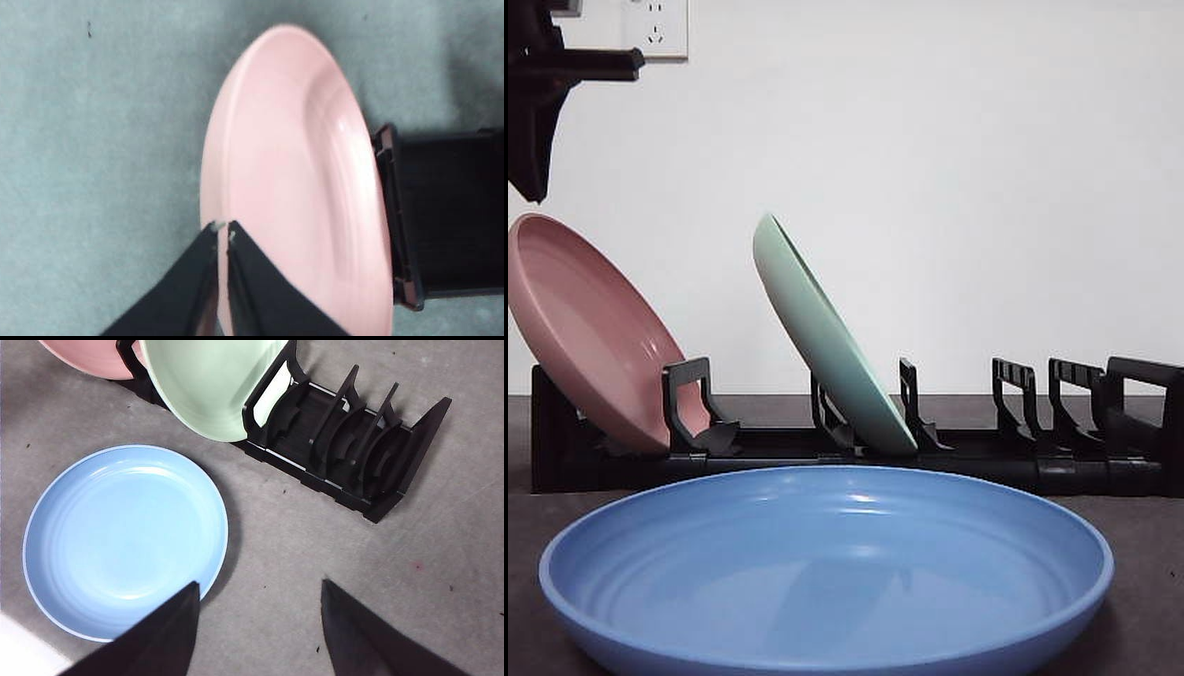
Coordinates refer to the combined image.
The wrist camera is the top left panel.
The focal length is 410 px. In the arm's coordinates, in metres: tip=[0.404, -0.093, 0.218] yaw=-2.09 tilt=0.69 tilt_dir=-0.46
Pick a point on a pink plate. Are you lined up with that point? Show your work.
Pink plate: at (298, 192)
Where the gripper would land if lowered straight down: (238, 259)
Offset right in the image ≈ 0.037 m
Offset up in the image ≈ 0.036 m
Image right, in the arm's axes = (cos(yaw), sin(yaw)) = (cos(-2.09), sin(-2.09)) = (-0.496, -0.868)
Image up, in the arm's axes = (-sin(yaw), cos(yaw)) = (0.868, -0.496)
Move = offset right * image right + offset up * image up = 0.037 * (-0.496, -0.868) + 0.036 * (0.868, -0.496) = (0.013, -0.050) m
Target = tip + move = (0.404, -0.093) + (0.013, -0.050) = (0.417, -0.143) m
Length of the move = sqrt(0.013^2 + (-0.050)^2) = 0.052 m
Lined up (within 0.02 m)? 0.052 >= 0.02, so no
